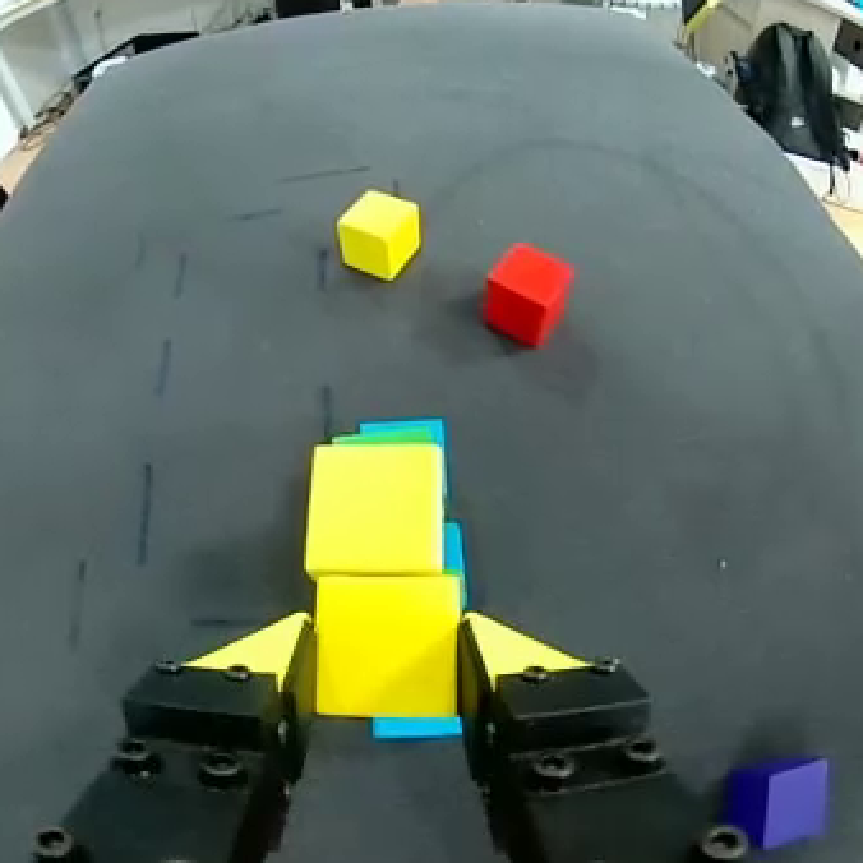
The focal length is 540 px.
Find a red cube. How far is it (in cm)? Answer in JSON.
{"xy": [527, 289], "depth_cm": 22.5}
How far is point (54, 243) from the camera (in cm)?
32.6
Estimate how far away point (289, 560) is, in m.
0.206
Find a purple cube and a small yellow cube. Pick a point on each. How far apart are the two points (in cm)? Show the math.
Purple cube: pixel (759, 800), depth ≈ 11.7 cm
Small yellow cube: pixel (374, 494), depth ≈ 12.1 cm
Gap across the image ≈ 17.8 cm
Depth gap = 12.1 - 11.7 = 0.4 cm
Distance = sqrt(gap across the image^2 + depth gap^2) = sqrt(17.8^2 + 0.4^2) = 17.8 cm
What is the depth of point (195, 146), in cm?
36.5
